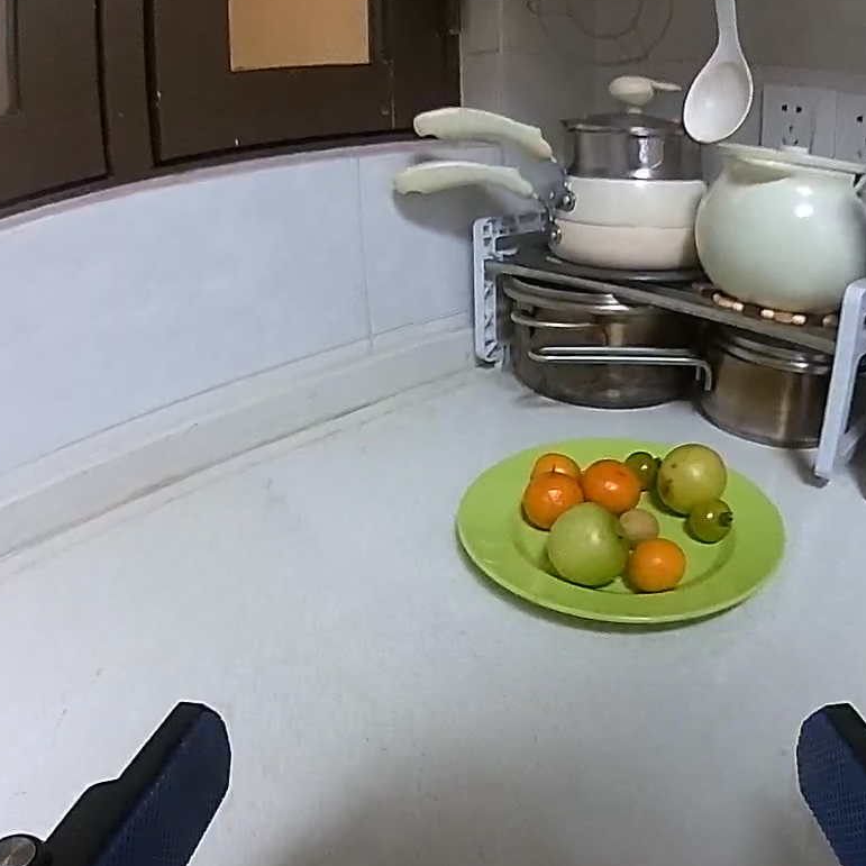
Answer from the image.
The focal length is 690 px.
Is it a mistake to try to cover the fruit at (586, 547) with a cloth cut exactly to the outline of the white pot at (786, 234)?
no
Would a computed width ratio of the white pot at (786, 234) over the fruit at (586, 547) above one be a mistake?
no
